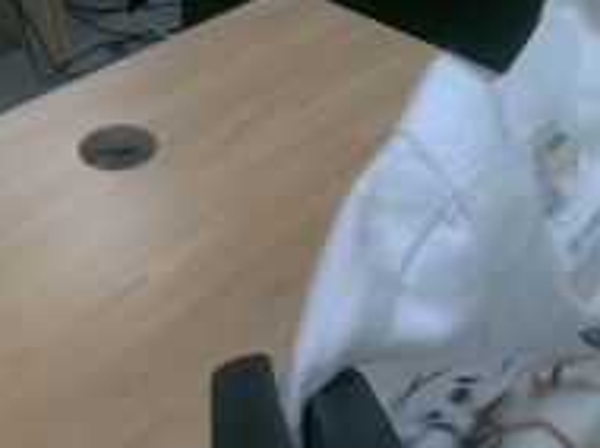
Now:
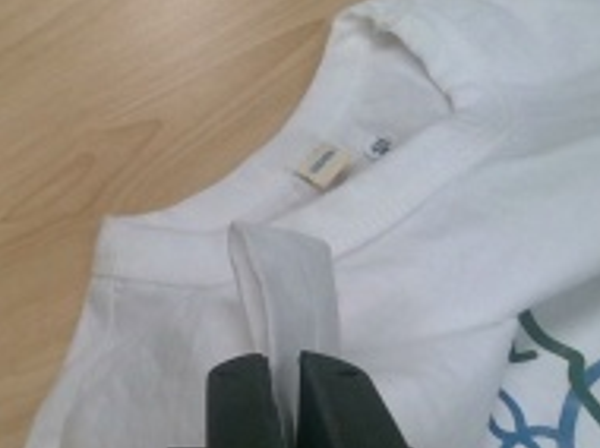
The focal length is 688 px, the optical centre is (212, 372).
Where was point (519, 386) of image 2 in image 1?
out of view
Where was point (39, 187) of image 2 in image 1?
out of view
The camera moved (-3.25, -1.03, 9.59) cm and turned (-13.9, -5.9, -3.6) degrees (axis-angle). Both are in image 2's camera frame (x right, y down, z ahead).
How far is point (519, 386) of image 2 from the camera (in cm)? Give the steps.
In image 1: out of view, so can't triangulate
Estimated depth: about 17.8 cm
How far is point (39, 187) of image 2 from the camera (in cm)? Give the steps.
In image 1: out of view, so can't triangulate
Estimated depth: about 22.0 cm
